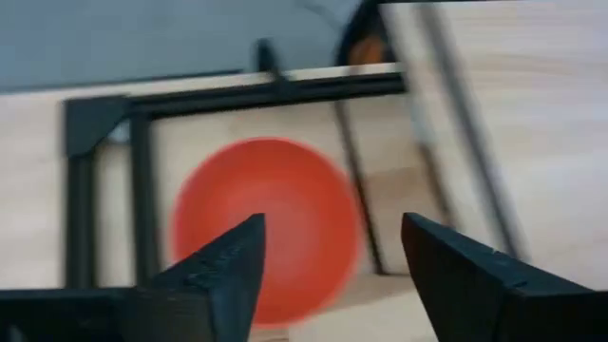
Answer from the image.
Where does the red bowl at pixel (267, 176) sit laterally compared with the fingertips? Use a full sentence.
Answer:
In the left-right direction, the red bowl is displaced from the claw by 5.1 cm to the left.
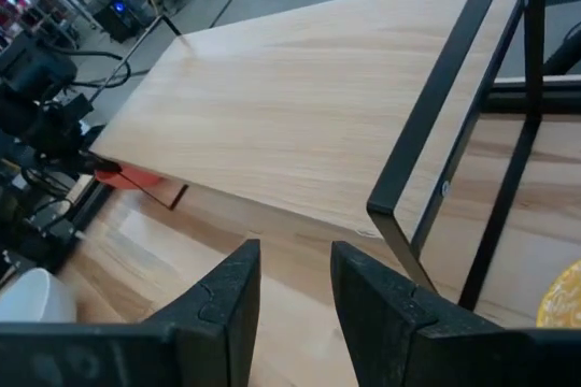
Where does the yellow bowl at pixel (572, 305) sit laterally compared with the fingertips? Use a full sentence.
Answer:
In the left-right direction, the yellow bowl is displaced from the claw by 15.6 cm to the right.
